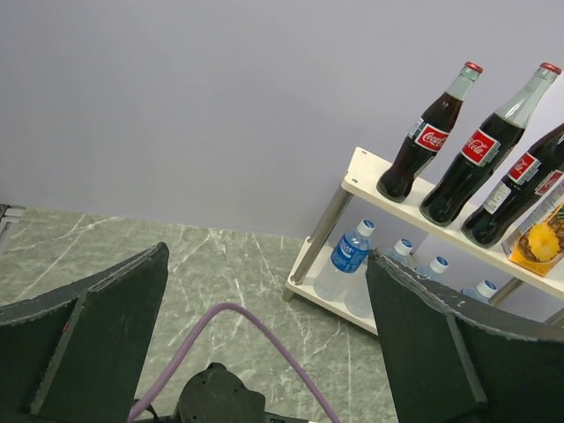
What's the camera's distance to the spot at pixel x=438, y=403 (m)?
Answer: 0.08 m.
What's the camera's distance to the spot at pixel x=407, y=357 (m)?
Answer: 0.10 m.
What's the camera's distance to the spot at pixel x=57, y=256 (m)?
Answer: 0.69 m.
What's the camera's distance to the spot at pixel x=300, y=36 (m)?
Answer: 0.68 m.
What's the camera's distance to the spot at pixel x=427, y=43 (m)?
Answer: 0.74 m.
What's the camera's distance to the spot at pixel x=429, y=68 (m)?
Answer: 0.78 m.
